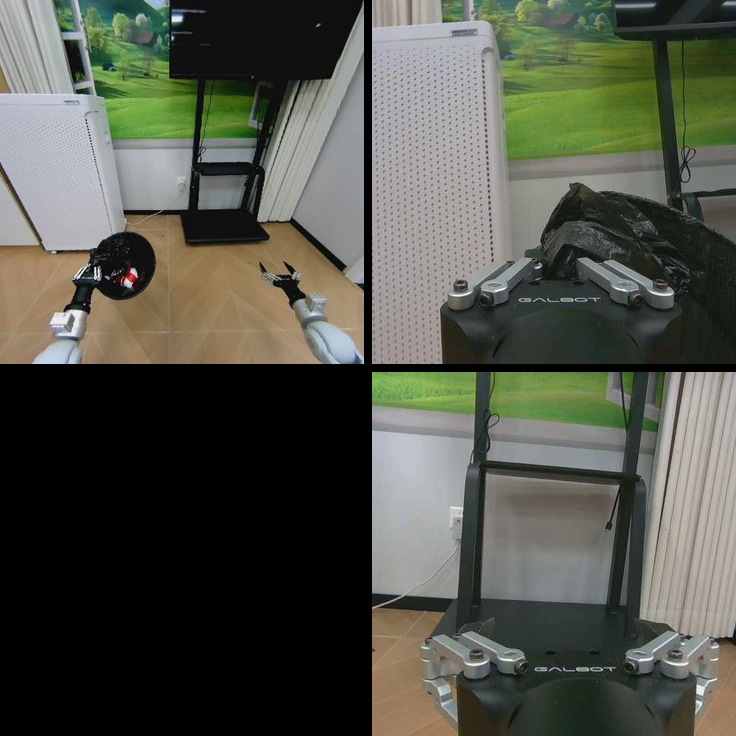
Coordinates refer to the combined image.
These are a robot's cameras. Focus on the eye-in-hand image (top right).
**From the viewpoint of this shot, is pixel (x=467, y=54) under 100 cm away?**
yes

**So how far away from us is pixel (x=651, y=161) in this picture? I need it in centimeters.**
128.3 cm

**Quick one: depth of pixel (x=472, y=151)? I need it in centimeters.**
72.8 cm

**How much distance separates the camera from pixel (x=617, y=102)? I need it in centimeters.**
129.7 cm

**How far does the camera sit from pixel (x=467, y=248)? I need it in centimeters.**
70.7 cm

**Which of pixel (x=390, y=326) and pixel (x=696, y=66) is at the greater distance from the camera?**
pixel (x=696, y=66)

